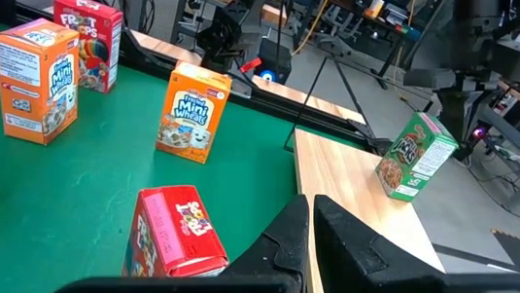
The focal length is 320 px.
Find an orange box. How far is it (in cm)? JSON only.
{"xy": [37, 51], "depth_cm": 30.5}
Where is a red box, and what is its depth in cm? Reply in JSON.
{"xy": [175, 248], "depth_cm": 19.6}
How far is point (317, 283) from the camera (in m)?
0.315
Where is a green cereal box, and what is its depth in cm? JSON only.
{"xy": [423, 146], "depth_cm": 44.8}
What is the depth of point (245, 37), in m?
0.560
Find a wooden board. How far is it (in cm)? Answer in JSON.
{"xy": [334, 167], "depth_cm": 50.6}
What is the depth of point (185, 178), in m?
0.416
